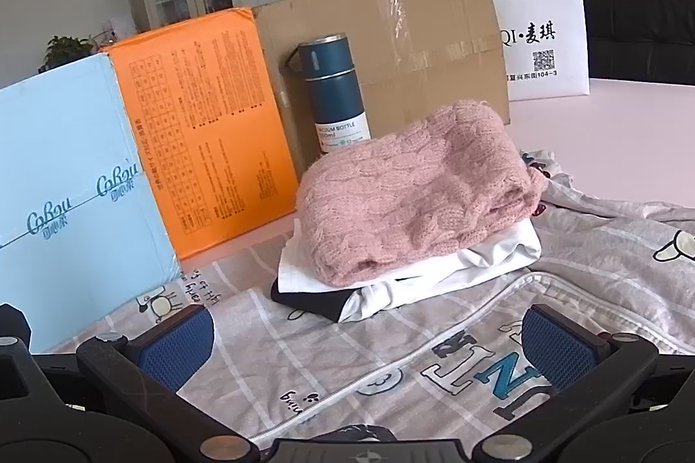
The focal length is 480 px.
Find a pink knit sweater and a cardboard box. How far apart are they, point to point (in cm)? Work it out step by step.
Pink knit sweater: at (432, 188), depth ≈ 40.6 cm
Cardboard box: at (425, 38), depth ≈ 70.4 cm
Offset in the image plane ≈ 23.6 cm
Depth offset = 70.4 − 40.6 = 29.8 cm
Straight-line distance = √(offset in the image plane² + depth offset²) = √(23.6² + 29.8²) = 38.0 cm
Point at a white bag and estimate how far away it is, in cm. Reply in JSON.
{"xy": [539, 2], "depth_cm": 80.6}
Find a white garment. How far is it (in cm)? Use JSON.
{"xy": [510, 249], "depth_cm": 39.3}
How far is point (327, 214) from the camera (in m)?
0.394
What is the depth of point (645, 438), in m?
0.052
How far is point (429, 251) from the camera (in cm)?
39.1
